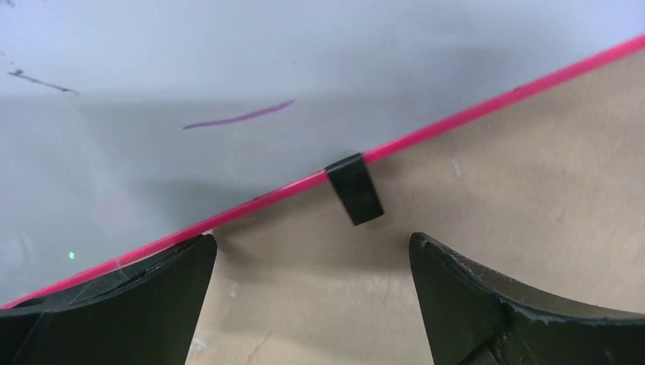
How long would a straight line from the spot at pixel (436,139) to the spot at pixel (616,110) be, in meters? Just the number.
0.075
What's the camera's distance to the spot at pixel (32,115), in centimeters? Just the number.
14.8
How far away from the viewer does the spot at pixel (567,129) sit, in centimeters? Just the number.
13.9
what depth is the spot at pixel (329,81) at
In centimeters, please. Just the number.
13.9
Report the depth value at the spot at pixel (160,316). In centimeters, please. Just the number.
9.8
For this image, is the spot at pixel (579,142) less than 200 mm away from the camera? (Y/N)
Y
